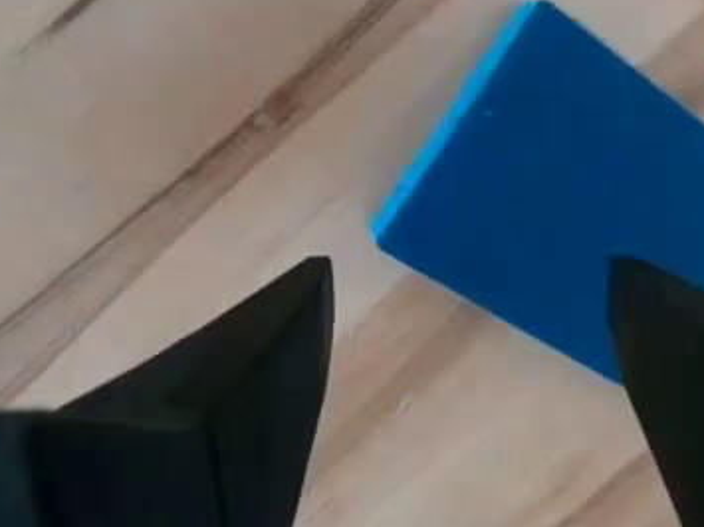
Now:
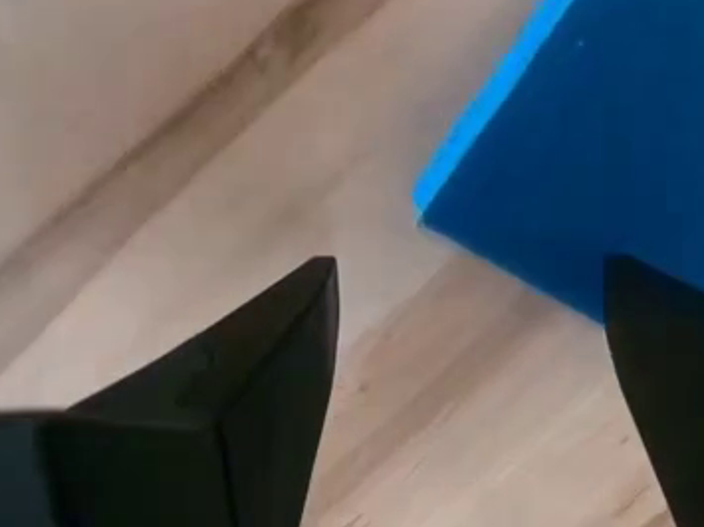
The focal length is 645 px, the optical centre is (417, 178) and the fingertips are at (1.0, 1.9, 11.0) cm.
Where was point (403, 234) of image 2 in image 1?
[363, 258]
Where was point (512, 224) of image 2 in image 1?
[445, 248]
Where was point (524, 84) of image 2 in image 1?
[455, 140]
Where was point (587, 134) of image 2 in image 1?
[498, 181]
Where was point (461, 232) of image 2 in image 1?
[410, 254]
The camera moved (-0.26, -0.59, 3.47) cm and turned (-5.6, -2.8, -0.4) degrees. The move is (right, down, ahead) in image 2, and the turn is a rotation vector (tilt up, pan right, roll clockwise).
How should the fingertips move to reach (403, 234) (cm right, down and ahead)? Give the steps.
Match in image 1: (363, 258)
Lens distortion: small
Corrected for the turn = (363, 258) rotated by (5.6, 2.8, 0.4) degrees = (395, 194)
Shift in y = 194 - 234 = -40 px
Pixels from centre = 194 - 178 = 16 px
Depth = (focal length * move down - pixels from centre * move ahead) / shift = (645 * (-0.59) - 16 * 3.47) / (-40) = (-380.55 - 55.52) / (-40) = -436.07 / (-40) = 10.9 cm
Right of the camera = (x - centre x) * depth / focal length = (403 - 417) * 10.9 / 645 = -0.2 cm
Down from the camera = (y - centre y) * depth / focal length = (234 - 178) * 10.9 / 645 = 0.9 cm
From the fingertips = (right, down, depth) - fingertips = (-0.2, 0.9, 10.9) - (1.0, 1.9, 11.0) = (-1.2, -1.0, -0.1) cm
Between the fingers? yes
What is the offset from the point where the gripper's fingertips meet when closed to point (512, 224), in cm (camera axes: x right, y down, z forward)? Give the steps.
Match in image 1: (445, 248)
Lens distortion: small
Corrected for the turn = (445, 248) rotated by (5.6, 2.8, 0.4) degrees = (476, 185)
Shift in y = 185 - 224 = -39 px
Pixels from centre = 185 - 178 = 7 px
Depth = (focal length * move down - pixels from centre * move ahead) / shift = (645 * (-0.59) - 7 * 3.47) / (-39) = (-380.55 - 24.29) / (-39) = -404.84 / (-39) = 10.4 cm
Right of the camera = (x - centre x) * depth / focal length = (512 - 417) * 10.4 / 645 = 1.5 cm
Down from the camera = (y - centre y) * depth / focal length = (224 - 178) * 10.4 / 645 = 0.7 cm
From the fingertips = (right, down, depth) - fingertips = (1.5, 0.7, 10.4) - (1.0, 1.9, 11.0) = (0.5, -1.2, -0.6) cm
Between the fingers? maybe
